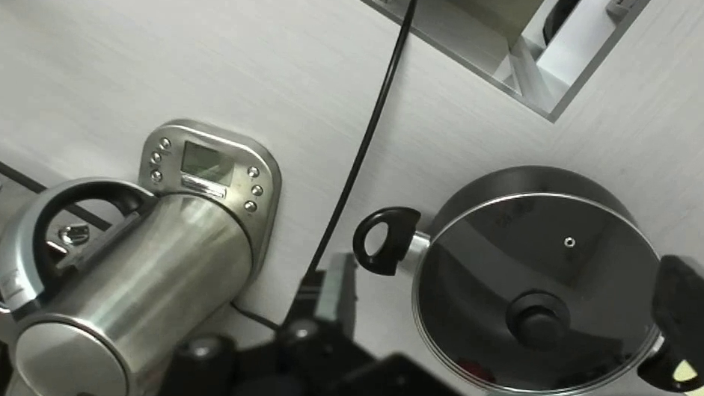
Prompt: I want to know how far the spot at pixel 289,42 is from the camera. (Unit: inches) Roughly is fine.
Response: about 24 inches

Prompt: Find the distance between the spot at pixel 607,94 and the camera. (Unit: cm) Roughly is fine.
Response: about 55 centimeters

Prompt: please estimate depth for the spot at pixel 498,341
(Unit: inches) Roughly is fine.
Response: about 22 inches

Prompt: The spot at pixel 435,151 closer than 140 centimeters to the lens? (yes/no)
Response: yes

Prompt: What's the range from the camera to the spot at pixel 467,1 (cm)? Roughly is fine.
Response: about 137 centimeters

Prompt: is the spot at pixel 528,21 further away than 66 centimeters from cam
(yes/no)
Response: yes

